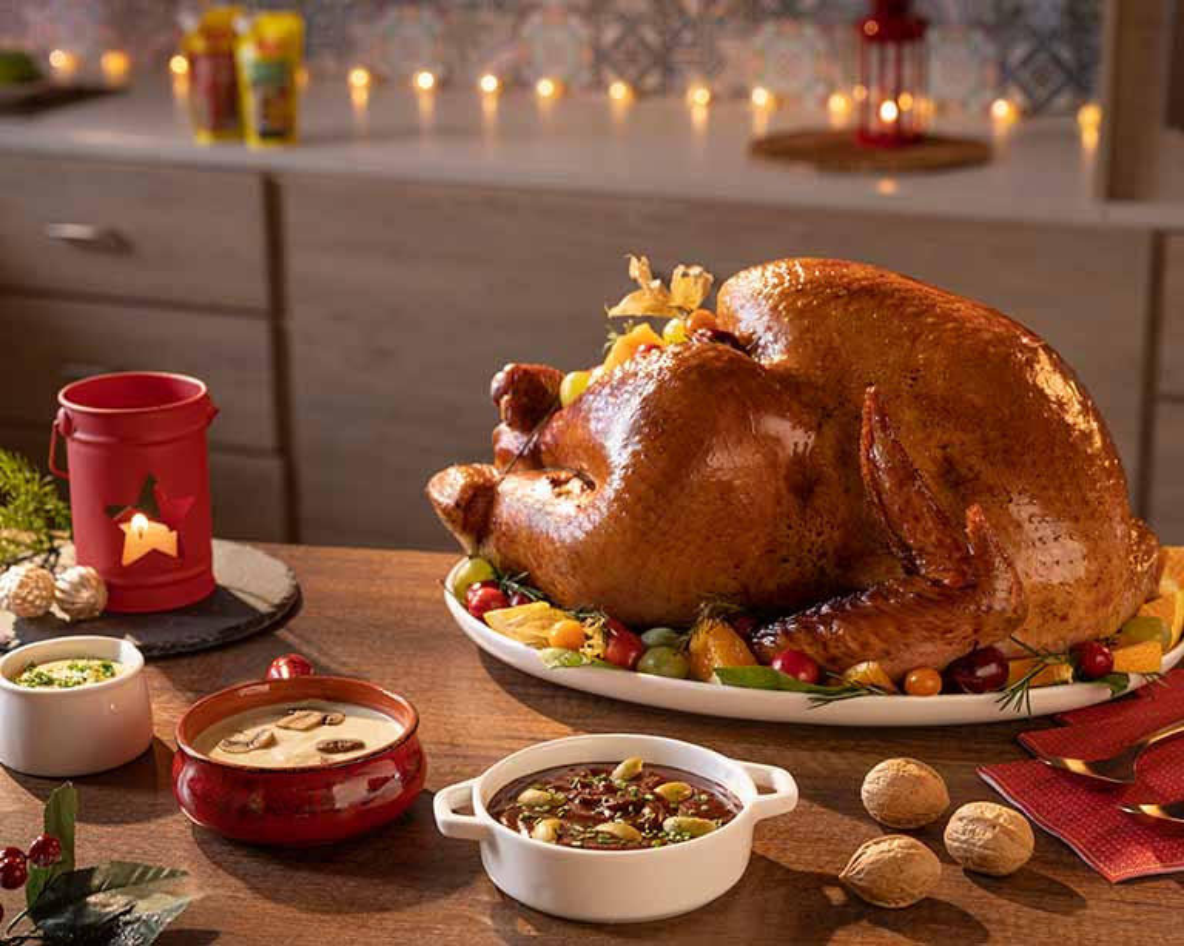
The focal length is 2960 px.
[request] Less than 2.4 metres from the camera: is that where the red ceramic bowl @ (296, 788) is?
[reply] Yes
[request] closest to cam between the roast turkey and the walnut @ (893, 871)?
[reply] walnut
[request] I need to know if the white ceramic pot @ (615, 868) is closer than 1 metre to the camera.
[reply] No
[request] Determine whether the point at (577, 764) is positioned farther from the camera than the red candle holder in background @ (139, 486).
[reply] No
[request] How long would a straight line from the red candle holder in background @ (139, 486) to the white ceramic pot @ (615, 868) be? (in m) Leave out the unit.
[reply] 0.44
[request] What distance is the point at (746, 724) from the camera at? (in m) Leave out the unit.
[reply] 1.50
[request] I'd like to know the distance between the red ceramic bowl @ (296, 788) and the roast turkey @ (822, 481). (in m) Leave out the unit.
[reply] 0.34
